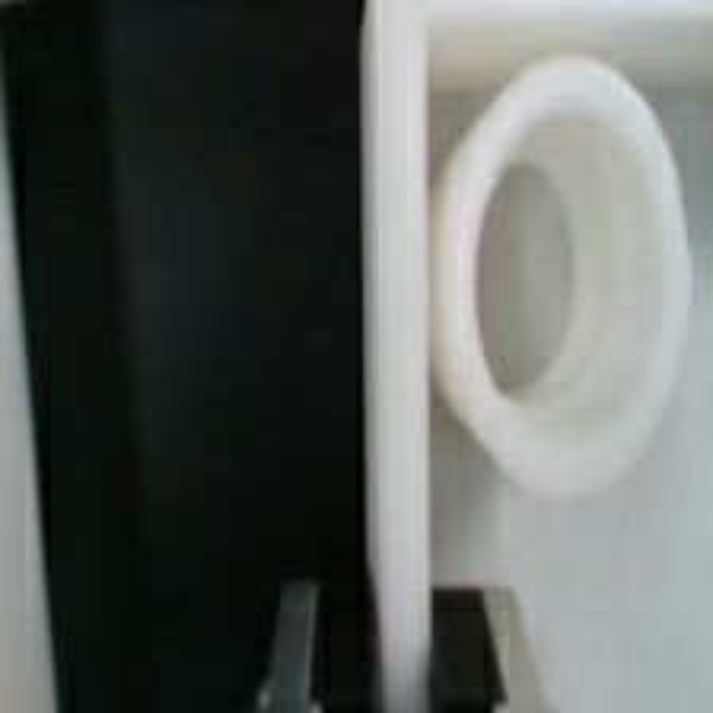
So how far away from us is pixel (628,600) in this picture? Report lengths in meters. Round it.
I'd estimate 0.08 meters.
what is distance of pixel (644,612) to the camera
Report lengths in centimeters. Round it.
The depth is 9 centimeters.
